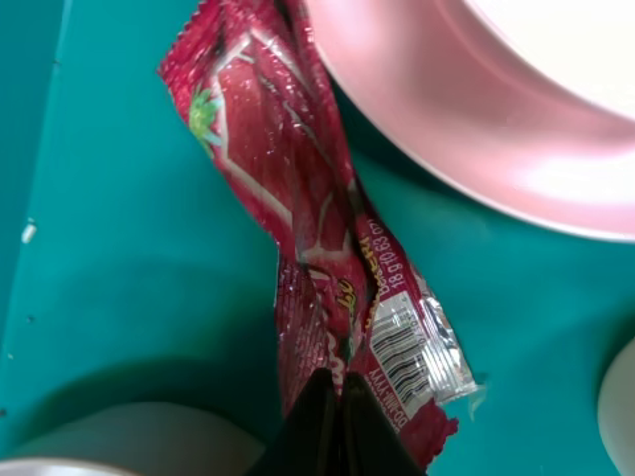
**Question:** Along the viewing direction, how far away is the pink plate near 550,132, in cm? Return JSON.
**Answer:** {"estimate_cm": 10.9}

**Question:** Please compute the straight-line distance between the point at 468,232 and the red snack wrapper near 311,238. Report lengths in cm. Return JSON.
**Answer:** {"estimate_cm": 5.1}

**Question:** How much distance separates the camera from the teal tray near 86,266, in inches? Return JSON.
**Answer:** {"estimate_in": 5.4}

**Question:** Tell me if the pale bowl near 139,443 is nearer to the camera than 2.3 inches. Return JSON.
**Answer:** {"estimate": false}

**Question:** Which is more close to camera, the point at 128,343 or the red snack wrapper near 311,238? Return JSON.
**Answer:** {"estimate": "red snack wrapper near 311,238"}

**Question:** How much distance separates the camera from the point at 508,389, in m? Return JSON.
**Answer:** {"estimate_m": 0.127}

